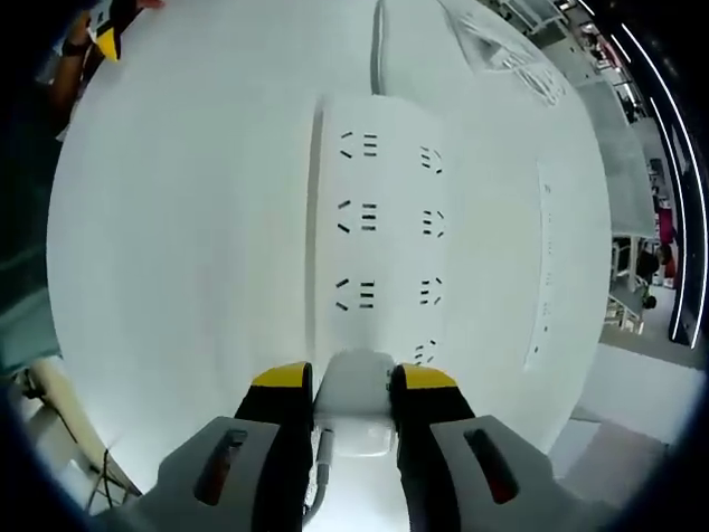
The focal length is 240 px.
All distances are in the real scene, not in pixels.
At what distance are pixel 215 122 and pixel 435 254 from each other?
183mm

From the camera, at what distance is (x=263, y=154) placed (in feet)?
0.457

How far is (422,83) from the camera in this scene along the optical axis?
0.168 m

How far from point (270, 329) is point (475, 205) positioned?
0.655 ft

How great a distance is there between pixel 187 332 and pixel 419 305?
0.535 ft

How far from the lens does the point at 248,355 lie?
5.79 inches

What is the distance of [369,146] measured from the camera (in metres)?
0.133

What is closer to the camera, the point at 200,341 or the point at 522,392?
the point at 200,341

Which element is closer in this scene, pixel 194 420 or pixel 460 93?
pixel 194 420

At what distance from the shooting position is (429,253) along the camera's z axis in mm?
146

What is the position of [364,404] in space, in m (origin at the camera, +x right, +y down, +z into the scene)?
(0.004, 0.057, 0.085)

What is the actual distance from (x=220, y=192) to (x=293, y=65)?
12.1 centimetres

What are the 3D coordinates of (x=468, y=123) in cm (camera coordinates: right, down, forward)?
(11.3, -14.2, 18.5)

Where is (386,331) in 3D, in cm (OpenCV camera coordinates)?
(1.9, 4.0, 14.0)

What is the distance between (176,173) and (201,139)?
0.031 metres

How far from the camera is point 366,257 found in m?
0.135

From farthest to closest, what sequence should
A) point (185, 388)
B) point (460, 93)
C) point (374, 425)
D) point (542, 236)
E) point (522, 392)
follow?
1. point (522, 392)
2. point (542, 236)
3. point (460, 93)
4. point (185, 388)
5. point (374, 425)

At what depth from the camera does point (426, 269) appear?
145 millimetres

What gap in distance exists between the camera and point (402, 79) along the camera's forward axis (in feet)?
0.532

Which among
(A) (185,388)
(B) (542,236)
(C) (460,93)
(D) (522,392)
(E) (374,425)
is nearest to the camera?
(E) (374,425)

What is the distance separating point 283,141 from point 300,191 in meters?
0.040

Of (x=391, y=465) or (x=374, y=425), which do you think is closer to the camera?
(x=374, y=425)

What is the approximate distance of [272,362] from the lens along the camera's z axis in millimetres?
152
